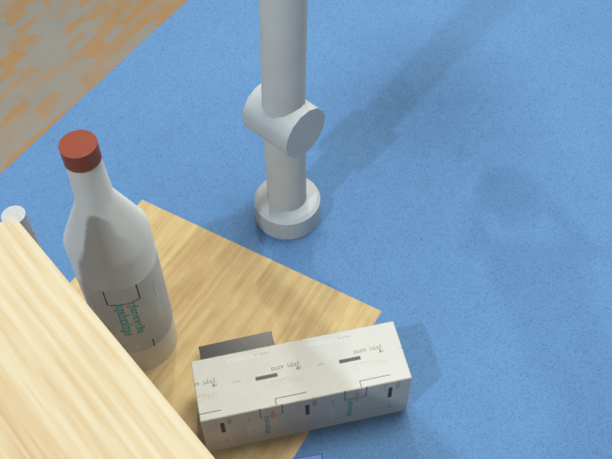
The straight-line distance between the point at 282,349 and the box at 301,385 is forty-two millimetres.
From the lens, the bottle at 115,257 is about seven hundred thirty-seven millimetres away.
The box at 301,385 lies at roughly eight hundred millimetres from the camera.
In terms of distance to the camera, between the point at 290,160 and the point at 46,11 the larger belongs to the point at 46,11.
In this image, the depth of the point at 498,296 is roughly nine hundred thirty-eight millimetres.
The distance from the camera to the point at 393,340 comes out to eight hundred twenty-eight millimetres.
